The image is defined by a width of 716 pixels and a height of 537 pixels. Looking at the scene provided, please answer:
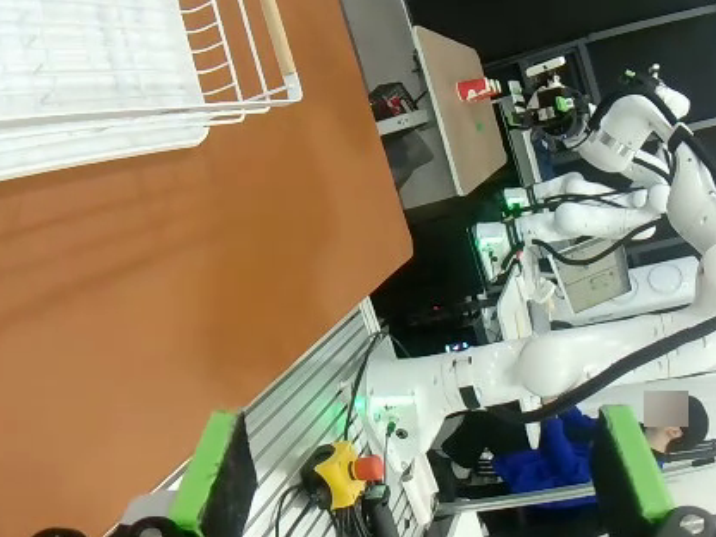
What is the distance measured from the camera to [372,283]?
101.9 centimetres

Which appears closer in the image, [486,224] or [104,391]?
[104,391]

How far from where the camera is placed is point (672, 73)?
403.7 cm

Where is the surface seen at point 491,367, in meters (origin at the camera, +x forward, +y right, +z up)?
(1.015, 0.220, -0.166)

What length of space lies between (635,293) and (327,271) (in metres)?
3.391

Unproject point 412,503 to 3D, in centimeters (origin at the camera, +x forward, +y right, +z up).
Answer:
(113.9, 9.8, -45.0)

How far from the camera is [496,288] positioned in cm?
211.7

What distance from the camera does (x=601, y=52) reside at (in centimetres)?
421.8

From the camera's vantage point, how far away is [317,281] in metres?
0.860

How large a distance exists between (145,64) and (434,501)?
3.351 feet

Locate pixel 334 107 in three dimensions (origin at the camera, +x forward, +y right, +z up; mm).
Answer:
(1044, -42, 274)

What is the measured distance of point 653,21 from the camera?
3.968m

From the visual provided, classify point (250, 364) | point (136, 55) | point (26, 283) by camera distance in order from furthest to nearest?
1. point (250, 364)
2. point (136, 55)
3. point (26, 283)

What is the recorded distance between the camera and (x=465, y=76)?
250.4 centimetres

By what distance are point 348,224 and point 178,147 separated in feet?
1.321

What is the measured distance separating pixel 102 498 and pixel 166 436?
0.095 m

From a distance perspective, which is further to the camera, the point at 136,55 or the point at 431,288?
the point at 431,288

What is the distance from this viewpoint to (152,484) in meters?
0.503

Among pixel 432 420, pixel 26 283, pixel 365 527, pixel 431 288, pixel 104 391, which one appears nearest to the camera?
pixel 26 283

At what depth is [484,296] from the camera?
6.972 feet

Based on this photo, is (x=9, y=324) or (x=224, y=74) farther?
(x=224, y=74)

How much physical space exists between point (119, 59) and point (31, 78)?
122 millimetres

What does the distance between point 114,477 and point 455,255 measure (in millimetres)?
1784
